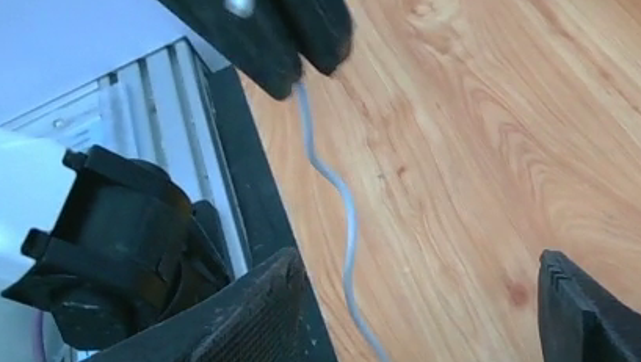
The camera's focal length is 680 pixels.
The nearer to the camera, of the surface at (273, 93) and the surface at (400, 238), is the surface at (273, 93).
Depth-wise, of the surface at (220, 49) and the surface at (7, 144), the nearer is the surface at (220, 49).
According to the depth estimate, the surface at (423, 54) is fifty-four centimetres from the camera.
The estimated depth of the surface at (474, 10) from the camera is fifty-five centimetres.
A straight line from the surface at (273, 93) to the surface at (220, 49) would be one centimetre long.
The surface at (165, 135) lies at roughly sixty centimetres from the camera.
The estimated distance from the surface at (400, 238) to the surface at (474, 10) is twenty-two centimetres.
